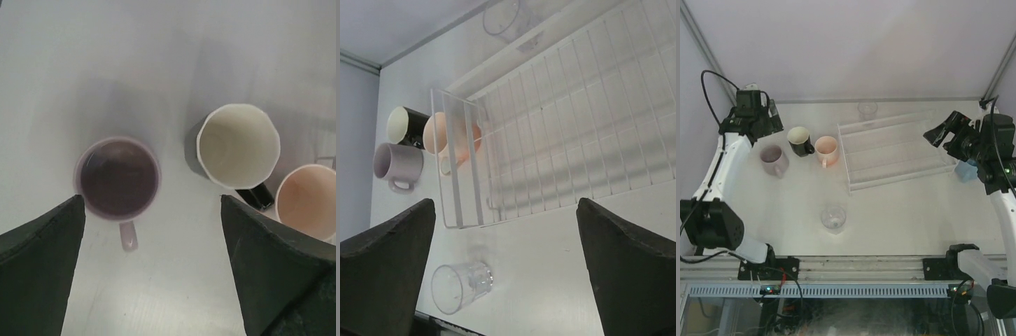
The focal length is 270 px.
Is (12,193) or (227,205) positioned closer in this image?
(227,205)

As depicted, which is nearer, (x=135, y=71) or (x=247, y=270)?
(x=247, y=270)

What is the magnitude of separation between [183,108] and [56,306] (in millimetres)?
307

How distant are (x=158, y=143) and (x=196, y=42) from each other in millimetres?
149

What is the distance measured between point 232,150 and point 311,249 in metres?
0.29

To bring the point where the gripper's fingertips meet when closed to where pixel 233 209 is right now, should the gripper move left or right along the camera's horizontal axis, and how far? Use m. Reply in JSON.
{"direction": "right", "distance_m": 0.039}

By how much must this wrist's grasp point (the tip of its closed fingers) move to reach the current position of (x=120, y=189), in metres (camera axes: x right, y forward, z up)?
(-0.054, 0.207, -0.009)

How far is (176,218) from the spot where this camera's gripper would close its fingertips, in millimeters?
230

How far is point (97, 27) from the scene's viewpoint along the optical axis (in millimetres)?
357

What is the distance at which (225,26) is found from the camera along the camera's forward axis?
0.38m

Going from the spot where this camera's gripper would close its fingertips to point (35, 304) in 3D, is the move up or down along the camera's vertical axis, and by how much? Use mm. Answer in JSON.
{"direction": "down", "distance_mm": 25}

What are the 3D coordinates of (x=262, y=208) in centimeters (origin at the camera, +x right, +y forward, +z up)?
(10.5, 30.6, -4.5)

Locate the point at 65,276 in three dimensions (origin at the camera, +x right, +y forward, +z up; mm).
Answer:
(-44, 115, -47)

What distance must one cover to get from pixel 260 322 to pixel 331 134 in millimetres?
377

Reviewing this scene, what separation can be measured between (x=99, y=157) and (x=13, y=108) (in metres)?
0.14

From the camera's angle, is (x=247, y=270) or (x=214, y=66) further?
(x=214, y=66)

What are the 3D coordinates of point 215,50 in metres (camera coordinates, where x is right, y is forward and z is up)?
(0.066, 0.376, 0.161)

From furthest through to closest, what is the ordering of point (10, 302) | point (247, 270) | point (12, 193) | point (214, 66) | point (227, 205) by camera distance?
1. point (214, 66)
2. point (12, 193)
3. point (227, 205)
4. point (247, 270)
5. point (10, 302)

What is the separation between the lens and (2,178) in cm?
34.5

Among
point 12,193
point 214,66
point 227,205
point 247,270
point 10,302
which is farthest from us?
point 214,66

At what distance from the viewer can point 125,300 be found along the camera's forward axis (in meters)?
0.37

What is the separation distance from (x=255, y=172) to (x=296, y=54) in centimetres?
21.5

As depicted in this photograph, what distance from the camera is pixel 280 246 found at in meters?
0.08

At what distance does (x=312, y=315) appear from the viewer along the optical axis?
0.07m

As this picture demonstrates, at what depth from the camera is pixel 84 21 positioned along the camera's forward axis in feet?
1.17

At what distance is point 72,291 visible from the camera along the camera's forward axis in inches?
14.09

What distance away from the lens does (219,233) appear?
1.247 feet
